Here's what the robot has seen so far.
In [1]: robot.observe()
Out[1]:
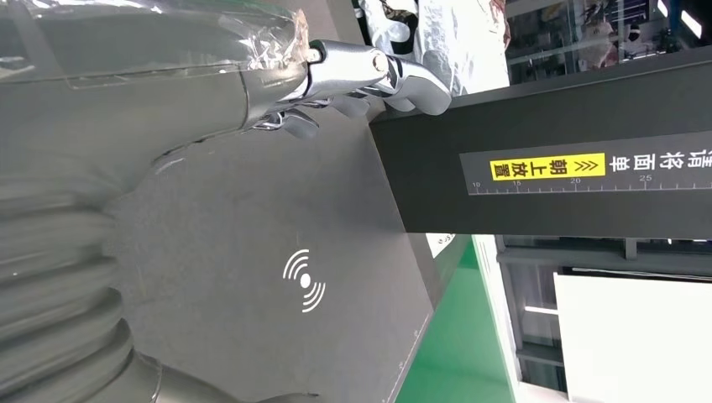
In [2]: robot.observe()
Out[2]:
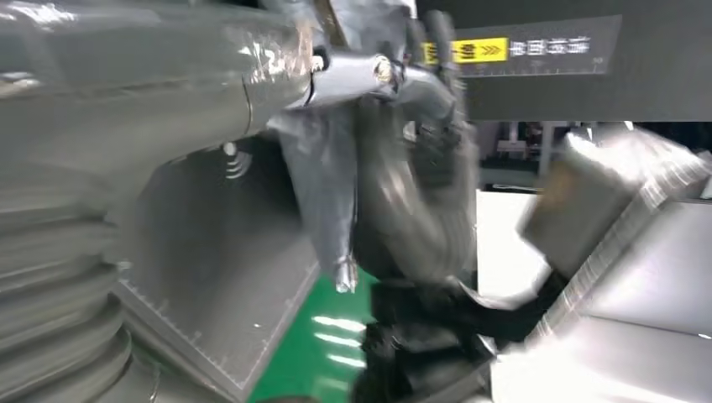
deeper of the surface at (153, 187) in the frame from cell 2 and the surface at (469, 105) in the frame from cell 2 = surface at (469, 105) in the frame from cell 2
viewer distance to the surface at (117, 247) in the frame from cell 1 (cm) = 17
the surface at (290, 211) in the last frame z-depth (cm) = 37
